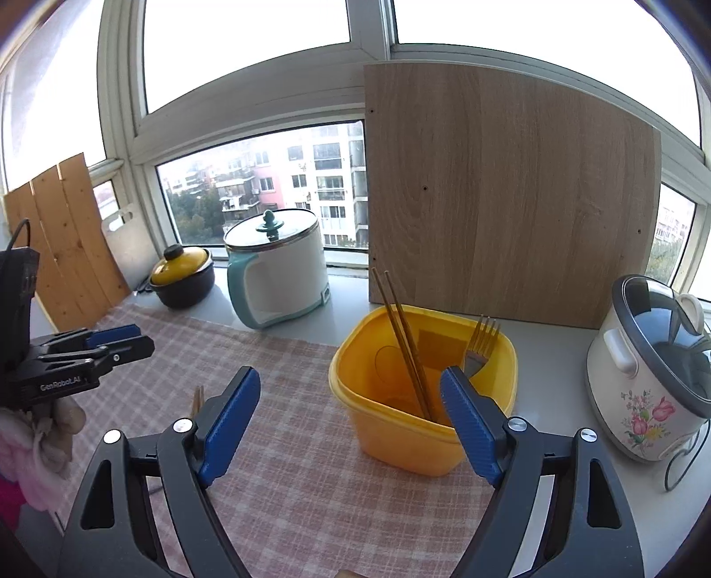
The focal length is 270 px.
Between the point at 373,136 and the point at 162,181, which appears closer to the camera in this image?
the point at 373,136

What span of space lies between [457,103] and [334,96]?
0.652 feet

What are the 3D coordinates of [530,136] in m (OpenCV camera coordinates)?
(0.261, -0.231, 0.283)

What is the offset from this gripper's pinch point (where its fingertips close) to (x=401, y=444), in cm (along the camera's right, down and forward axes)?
(4.0, 8.4, 6.8)

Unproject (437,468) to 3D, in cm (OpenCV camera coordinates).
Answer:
(8.2, 16.4, 21.3)

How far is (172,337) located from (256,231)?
270 mm

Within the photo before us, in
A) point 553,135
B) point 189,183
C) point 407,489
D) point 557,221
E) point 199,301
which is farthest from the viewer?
point 189,183

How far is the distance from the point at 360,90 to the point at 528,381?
0.514m

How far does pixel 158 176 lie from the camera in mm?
614

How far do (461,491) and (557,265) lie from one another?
0.365 m

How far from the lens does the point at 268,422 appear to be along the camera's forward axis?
31.1cm

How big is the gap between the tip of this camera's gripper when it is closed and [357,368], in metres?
0.123

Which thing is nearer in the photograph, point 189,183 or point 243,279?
point 243,279

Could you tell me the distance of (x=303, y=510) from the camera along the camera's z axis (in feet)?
0.715

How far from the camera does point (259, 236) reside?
0.416 metres

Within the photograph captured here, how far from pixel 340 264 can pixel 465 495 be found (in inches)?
19.45

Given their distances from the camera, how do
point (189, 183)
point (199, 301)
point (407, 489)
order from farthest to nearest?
1. point (189, 183)
2. point (199, 301)
3. point (407, 489)

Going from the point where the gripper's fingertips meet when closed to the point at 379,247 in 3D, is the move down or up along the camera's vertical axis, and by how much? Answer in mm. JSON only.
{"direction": "up", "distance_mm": 116}

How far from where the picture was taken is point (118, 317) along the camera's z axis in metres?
0.515

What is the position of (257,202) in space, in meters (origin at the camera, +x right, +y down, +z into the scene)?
(-0.227, -0.226, 0.608)

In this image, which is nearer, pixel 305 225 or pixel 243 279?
pixel 243 279

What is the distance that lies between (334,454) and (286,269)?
0.274 meters

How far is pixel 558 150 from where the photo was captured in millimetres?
273

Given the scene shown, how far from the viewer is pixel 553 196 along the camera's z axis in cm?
31.0

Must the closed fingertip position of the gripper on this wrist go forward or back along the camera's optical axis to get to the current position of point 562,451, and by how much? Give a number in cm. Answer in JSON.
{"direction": "back", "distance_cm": 7.3}

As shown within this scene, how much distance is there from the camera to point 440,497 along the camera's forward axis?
217mm

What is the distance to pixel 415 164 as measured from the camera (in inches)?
14.29
